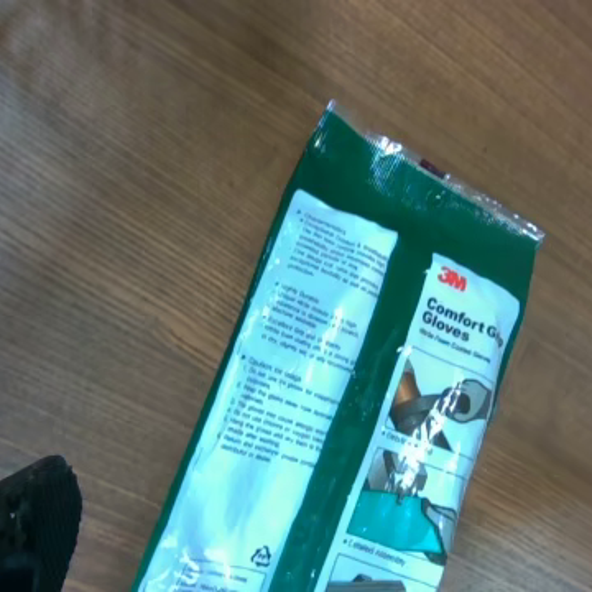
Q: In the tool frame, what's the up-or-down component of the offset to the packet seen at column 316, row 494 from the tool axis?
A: down 9.9 centimeters
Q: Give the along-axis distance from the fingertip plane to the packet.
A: about 9.2 centimeters
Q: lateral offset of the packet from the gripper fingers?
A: left 1.6 centimeters
